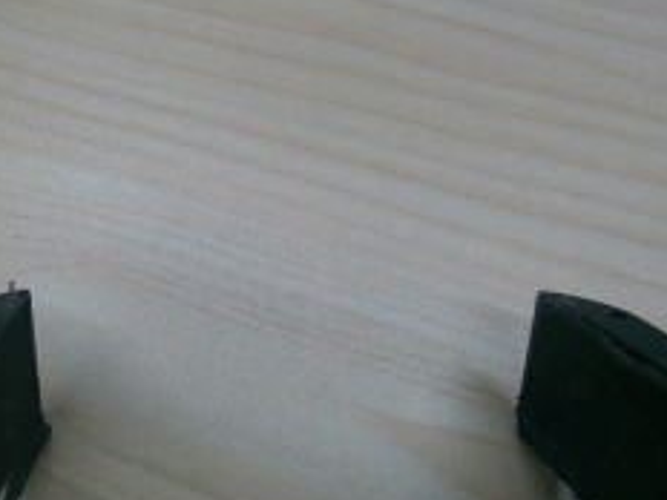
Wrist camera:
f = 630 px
**Question:** Determine whether the surface at (12, 260) is positioned farther from the camera than the surface at (1, 392).
(A) No (B) Yes
**Answer:** B

**Question:** From where this photo was taken, how far away is the surface at (67, 357)?
(A) 10.1 centimetres (B) 4.9 centimetres
**Answer:** A

**Question:** Estimate the distance from the camera to the surface at (199, 274).
(A) 25.0 centimetres (B) 2.4 centimetres (C) 11.4 centimetres (D) 5.2 centimetres
**Answer:** C

**Question:** Let me check the distance from the surface at (1, 392) to the surface at (582, 469).
(A) 3.5 centimetres (B) 1.7 centimetres (C) 7.2 centimetres
**Answer:** C

**Question:** Straight-line distance, the surface at (199, 274) to the surface at (12, 260)?
(A) 3.6 centimetres (B) 2.4 centimetres
**Answer:** A

**Question:** Please report the distance between the lens and the surface at (582, 469).
(A) 8.2 centimetres (B) 4.6 centimetres (C) 1.5 centimetres (D) 2.6 centimetres
**Answer:** A

**Question:** Quick check: how far is the surface at (182, 87) from the surface at (67, 357)?
(A) 6.7 centimetres (B) 4.5 centimetres
**Answer:** A

**Question:** I need to know which is nearer the camera, the surface at (182, 87) or the surface at (145, 323).
(A) the surface at (182, 87) (B) the surface at (145, 323)
**Answer:** B

